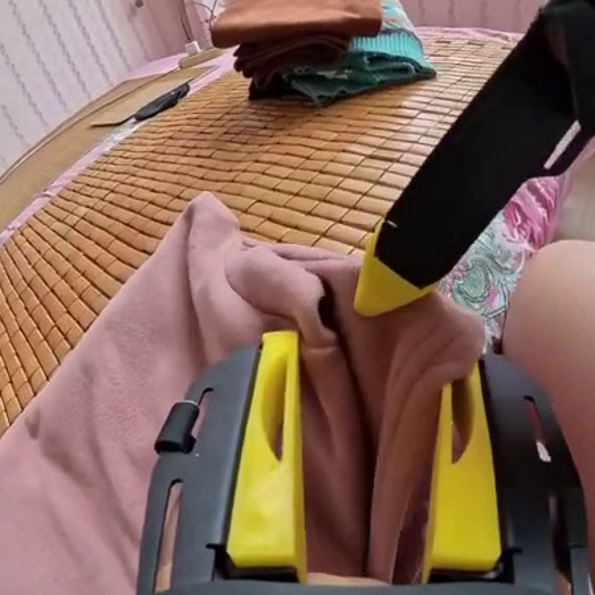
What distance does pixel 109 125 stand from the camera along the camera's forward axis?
3.178 ft

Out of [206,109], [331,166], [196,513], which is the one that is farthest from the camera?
[206,109]

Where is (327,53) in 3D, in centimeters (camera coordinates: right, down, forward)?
(3.1, -37.0, 50.6)

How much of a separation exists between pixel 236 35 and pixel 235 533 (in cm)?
64.4

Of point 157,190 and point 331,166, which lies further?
point 157,190

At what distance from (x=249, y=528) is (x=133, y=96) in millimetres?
1411

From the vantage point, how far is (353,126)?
472 millimetres

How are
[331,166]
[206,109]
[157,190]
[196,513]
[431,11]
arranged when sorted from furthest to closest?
[431,11]
[206,109]
[157,190]
[331,166]
[196,513]

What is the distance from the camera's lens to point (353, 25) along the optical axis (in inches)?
18.28

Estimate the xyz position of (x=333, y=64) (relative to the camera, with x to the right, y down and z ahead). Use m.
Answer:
(0.041, -0.363, 0.523)

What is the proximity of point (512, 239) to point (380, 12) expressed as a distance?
1.363 ft

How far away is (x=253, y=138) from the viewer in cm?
54.2

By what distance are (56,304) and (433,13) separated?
1448 millimetres

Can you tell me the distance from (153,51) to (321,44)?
1607 mm

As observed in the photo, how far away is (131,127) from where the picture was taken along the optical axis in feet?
2.80

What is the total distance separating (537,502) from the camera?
5.8 cm

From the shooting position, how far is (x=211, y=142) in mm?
584

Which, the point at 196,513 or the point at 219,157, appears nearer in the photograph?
the point at 196,513

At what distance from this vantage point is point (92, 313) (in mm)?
398

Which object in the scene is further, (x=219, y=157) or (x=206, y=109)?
(x=206, y=109)

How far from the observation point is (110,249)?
1.548 feet

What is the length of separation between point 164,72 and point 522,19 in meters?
1.26

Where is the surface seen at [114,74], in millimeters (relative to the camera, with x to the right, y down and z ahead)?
(-909, -1054, 1538)
